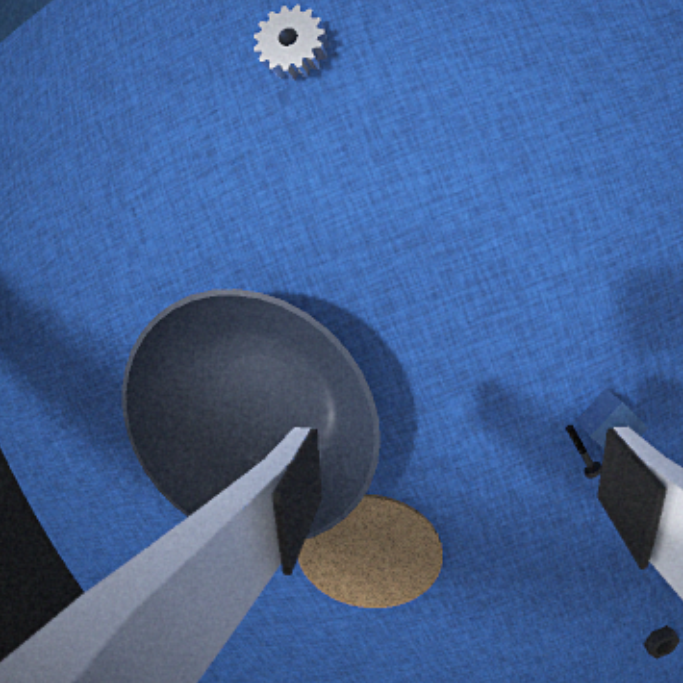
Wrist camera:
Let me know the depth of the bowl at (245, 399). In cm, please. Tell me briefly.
29.0 cm, roughly.

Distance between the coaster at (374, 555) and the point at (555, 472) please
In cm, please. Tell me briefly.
Roughly 12.8 cm.

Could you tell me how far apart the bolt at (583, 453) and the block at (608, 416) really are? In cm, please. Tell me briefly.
3.6 cm or so.

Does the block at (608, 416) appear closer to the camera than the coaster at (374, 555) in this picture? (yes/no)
Yes.

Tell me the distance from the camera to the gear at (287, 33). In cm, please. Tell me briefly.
About 23.2 cm.

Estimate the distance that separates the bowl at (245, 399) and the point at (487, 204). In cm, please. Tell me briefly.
It comes to 18.0 cm.

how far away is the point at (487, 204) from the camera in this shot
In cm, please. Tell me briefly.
24.8 cm, roughly.

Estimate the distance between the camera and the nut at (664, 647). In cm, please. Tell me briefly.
Approximately 29.0 cm.

